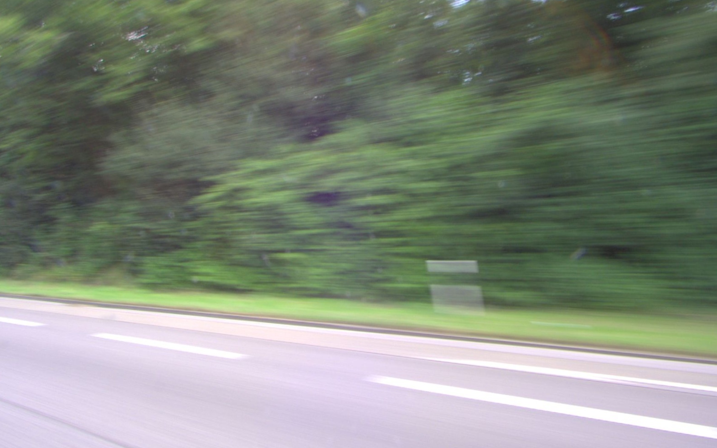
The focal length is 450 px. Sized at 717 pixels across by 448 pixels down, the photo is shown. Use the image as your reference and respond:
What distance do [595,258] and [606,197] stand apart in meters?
1.33

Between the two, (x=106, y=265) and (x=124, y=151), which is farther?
(x=124, y=151)

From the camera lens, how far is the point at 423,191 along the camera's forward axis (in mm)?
11582

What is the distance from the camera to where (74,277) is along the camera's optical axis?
18548 mm

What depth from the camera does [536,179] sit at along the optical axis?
10146 millimetres

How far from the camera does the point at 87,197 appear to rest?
24.8 metres

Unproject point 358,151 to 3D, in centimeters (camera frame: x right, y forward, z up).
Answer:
(-3, 1284, 195)

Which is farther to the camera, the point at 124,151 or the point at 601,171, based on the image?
the point at 124,151

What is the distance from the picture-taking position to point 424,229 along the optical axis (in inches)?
441

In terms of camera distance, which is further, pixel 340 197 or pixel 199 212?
pixel 199 212

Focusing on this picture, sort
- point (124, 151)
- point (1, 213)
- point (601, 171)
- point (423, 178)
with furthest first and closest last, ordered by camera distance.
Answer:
point (1, 213)
point (124, 151)
point (423, 178)
point (601, 171)

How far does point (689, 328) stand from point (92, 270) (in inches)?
778

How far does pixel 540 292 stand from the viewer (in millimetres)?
9888

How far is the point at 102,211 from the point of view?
2088cm

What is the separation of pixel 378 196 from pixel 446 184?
1.77 meters

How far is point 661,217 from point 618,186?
3.15 ft

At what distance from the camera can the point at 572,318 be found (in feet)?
28.8

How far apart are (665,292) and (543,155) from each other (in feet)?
11.6

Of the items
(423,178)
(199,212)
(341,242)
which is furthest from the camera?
(199,212)

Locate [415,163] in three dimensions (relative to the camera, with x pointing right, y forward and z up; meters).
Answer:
(1.44, 11.78, 1.50)

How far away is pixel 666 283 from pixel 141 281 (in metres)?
15.4

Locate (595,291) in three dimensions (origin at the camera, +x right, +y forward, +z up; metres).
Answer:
(4.80, 9.31, -1.32)

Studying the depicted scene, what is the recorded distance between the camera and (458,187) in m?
11.7
